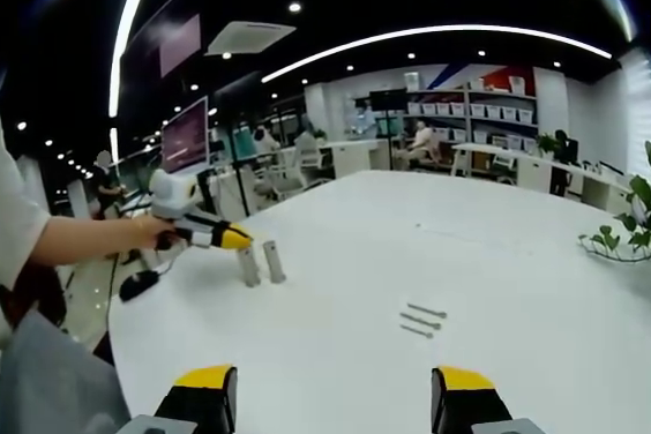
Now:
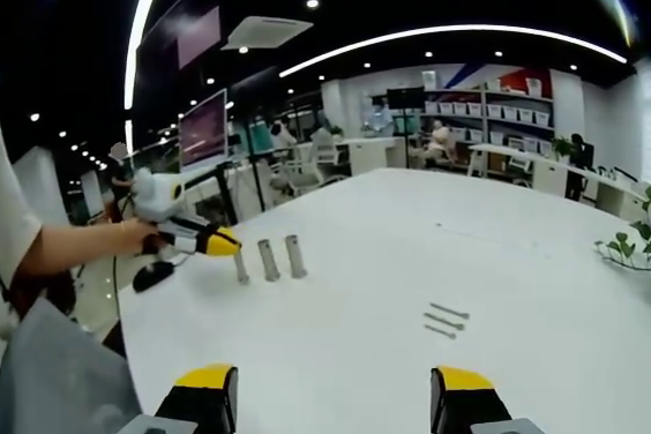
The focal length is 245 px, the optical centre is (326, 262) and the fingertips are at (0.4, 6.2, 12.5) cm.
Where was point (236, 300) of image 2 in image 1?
[223, 305]
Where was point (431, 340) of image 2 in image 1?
[409, 341]
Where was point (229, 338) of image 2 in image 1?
[214, 343]
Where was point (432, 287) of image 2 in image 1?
[412, 288]
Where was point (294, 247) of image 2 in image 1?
[273, 253]
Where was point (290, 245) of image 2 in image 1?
[268, 251]
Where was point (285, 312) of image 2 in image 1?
[267, 316]
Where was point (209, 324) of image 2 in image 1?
[195, 330]
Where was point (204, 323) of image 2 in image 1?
[191, 329]
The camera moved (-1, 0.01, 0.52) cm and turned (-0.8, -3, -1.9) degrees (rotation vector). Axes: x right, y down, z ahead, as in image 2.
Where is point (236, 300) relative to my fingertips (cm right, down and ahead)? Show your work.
In image 1: (223, 305)
Lens distortion: small
Without the rotation = (223, 305) rotated by (0.8, 3, 1.9) degrees = (237, 297)
Disparity in y = 297 - 300 = -3 px, too small to triangulate
Estimated depth ~ 34.5 cm
Right of the camera ~ -13.5 cm
Down from the camera ~ 5.7 cm
From the fingertips = (right, down, depth) - fingertips = (-13.5, 5.7, 34.5) - (0.4, 6.2, 12.5) = (-13.9, -0.5, 22.0) cm
Would closing now pinch that exact spot? no
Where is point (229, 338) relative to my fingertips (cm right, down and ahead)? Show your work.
In image 1: (214, 343)
Lens distortion: too large to triangulate
Estimated depth ~ 27.7 cm
Right of the camera ~ -12.1 cm
Down from the camera ~ 9.4 cm
From the fingertips = (right, down, depth) - fingertips = (-12.1, 9.4, 27.7) - (0.4, 6.2, 12.5) = (-12.5, 3.2, 15.2) cm
Would closing now pinch that exact spot? no
